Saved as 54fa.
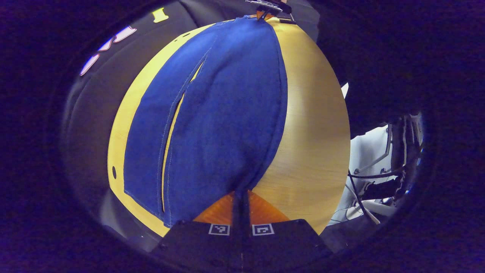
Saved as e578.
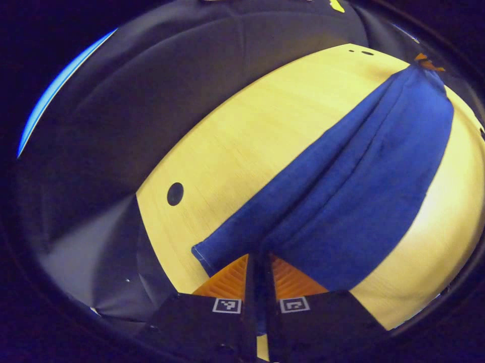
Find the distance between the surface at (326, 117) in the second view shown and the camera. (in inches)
9.0in.
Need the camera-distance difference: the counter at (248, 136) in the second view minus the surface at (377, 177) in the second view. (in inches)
5.0in.
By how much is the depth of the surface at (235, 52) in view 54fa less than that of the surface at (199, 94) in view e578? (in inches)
3.6in.
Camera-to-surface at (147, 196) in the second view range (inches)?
14.0in.
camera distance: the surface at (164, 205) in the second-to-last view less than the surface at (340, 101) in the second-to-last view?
No.
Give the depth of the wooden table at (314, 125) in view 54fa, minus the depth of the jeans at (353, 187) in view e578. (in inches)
-1.1in.
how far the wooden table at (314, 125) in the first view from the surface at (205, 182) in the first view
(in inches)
6.7in.
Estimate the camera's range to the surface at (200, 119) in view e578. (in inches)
14.0in.
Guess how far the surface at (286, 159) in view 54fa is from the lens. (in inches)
5.5in.
